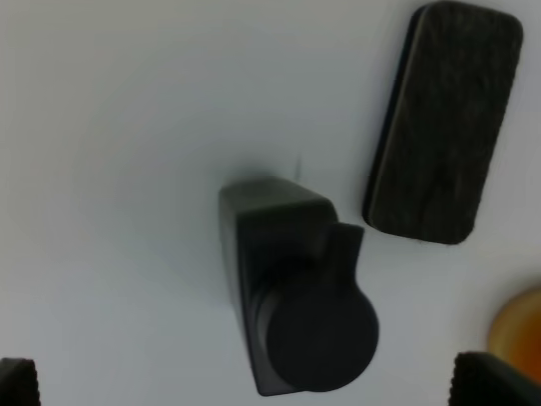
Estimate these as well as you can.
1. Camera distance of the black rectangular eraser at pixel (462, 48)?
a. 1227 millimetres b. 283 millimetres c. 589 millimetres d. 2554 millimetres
b
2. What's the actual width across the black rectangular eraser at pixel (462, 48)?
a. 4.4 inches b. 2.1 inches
b
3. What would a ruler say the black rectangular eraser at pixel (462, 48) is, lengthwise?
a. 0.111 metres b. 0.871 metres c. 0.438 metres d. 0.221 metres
a
